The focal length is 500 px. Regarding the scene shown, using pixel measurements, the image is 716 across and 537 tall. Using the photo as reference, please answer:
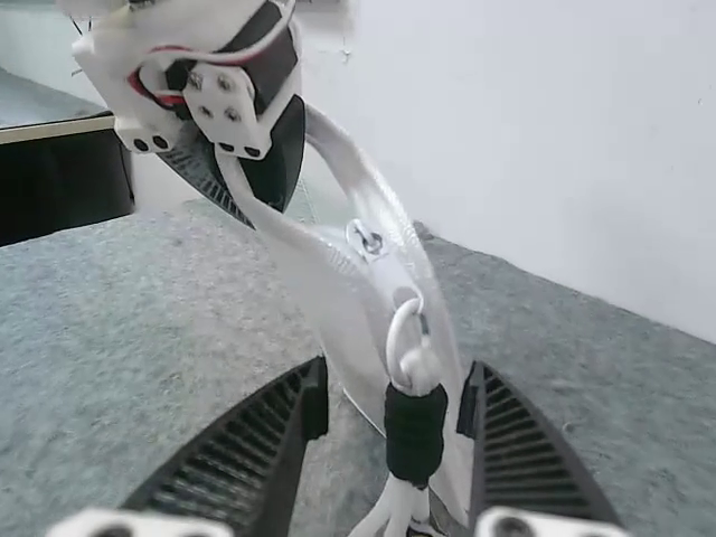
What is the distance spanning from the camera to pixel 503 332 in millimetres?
369

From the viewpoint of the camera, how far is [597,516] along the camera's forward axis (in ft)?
0.252

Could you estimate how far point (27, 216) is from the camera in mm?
1260

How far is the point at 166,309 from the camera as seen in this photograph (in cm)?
39.1

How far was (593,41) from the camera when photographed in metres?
0.415

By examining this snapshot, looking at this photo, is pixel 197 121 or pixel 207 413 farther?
pixel 207 413

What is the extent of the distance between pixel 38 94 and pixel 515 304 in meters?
1.718

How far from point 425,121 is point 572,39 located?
6.90 inches

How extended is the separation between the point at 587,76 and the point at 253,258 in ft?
1.073

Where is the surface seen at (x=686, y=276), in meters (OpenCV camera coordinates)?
(0.257, 0.006, 0.411)

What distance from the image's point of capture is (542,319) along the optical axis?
1.256ft

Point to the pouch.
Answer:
(346, 269)

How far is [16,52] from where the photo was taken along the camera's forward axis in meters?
1.901

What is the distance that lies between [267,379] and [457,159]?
12.96 inches

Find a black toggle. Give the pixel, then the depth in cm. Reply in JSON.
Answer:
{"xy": [417, 432], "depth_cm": 14.7}

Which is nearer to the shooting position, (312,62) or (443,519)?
(443,519)

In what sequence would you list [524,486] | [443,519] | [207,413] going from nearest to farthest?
[524,486], [443,519], [207,413]

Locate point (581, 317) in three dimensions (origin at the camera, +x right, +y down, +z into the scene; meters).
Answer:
(0.162, 0.037, 0.388)

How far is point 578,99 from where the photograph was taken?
1.430 feet
